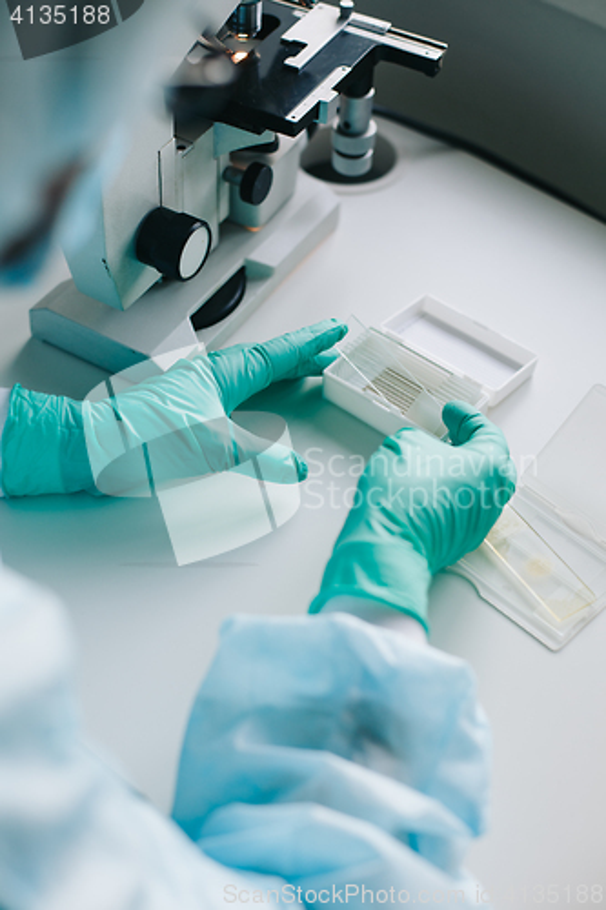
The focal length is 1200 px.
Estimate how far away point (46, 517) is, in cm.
73.9
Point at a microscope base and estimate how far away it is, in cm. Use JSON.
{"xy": [182, 301], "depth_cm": 82.9}
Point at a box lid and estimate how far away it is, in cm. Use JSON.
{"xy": [463, 346], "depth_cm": 84.7}
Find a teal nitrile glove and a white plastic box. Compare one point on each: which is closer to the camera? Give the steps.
Teal nitrile glove: at (421, 512), depth ~ 69.7 cm
White plastic box: at (430, 363), depth ~ 80.5 cm
Depths: 69.7 < 80.5
Answer: teal nitrile glove
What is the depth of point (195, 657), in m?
0.685
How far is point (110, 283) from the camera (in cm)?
78.7
